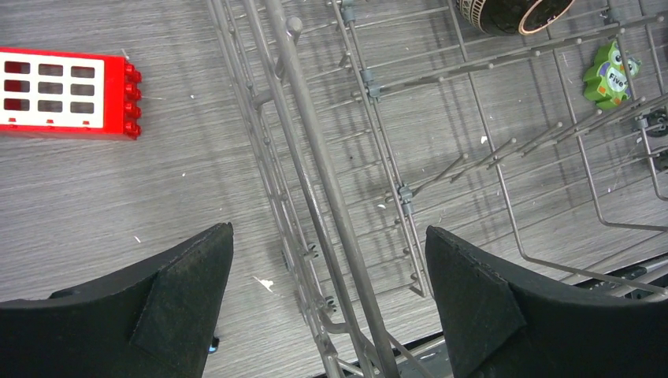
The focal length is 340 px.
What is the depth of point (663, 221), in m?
0.43
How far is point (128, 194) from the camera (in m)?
0.30
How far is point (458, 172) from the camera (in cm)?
37.1
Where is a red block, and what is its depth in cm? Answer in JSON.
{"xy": [70, 92], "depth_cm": 26.3}
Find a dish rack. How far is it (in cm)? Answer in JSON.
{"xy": [430, 75], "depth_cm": 36.6}
